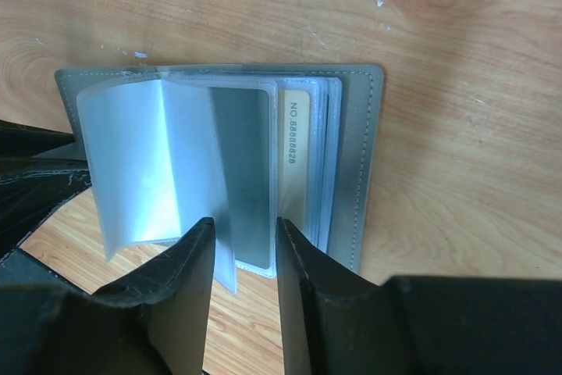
> how far left-right is the tan credit card at (294,98) relative to the hand
Tell me briefly.
My estimate is 1.0 inches to the right.
> Tell me how far into the scene the tan credit card at (294,98) sits, measured from the camera. Tell me briefly.
Somewhere near 5.1 inches.
